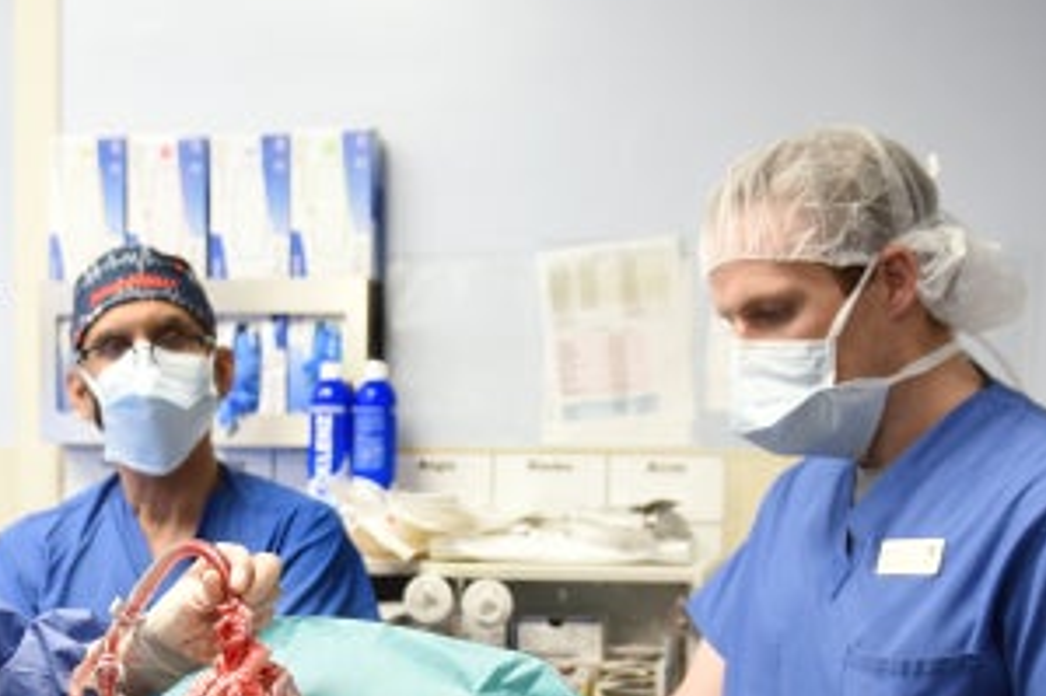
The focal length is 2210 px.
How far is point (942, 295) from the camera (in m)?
1.645
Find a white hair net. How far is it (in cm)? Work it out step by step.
Pixel: (858, 222)
Edges: (725, 176), (1023, 281)
Size in the image = sqrt((1023 - 725)**2 + (281 - 176)**2) = 316 px
Physical size ~ 23.4 cm
Distance from the camera = focal length * physical size / size in the image = 2210 * 23.4 / 316 = 163.7 cm
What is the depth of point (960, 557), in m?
1.548
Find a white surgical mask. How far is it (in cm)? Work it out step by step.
Pixel: (813, 393)
Edges: (729, 407), (960, 351)
Size in the image = sqrt((960 - 729)**2 + (407 - 351)**2) = 238 px
Physical size ~ 17.8 cm
Distance from the camera = focal length * physical size / size in the image = 2210 * 17.8 / 238 = 165.3 cm
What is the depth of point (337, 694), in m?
1.353
